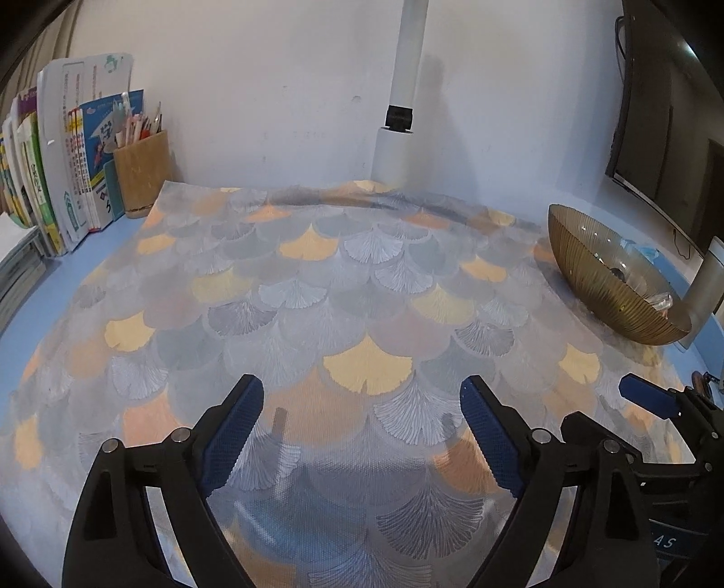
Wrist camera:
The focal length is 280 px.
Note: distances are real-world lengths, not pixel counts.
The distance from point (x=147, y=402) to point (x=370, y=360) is 6 inches.
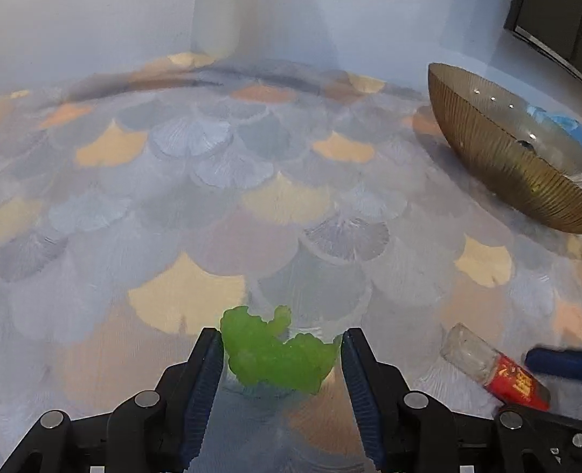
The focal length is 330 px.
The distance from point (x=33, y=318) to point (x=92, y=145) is 6 inches.
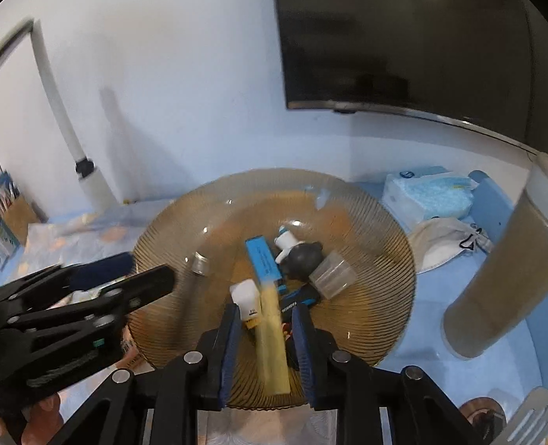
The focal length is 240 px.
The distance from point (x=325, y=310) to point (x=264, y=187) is 7 inches.
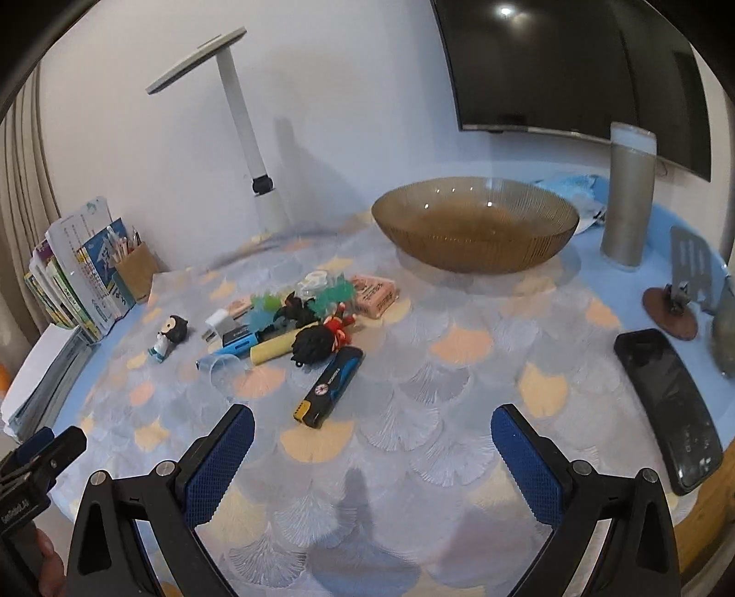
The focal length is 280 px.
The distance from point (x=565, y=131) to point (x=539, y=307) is 15 inches.
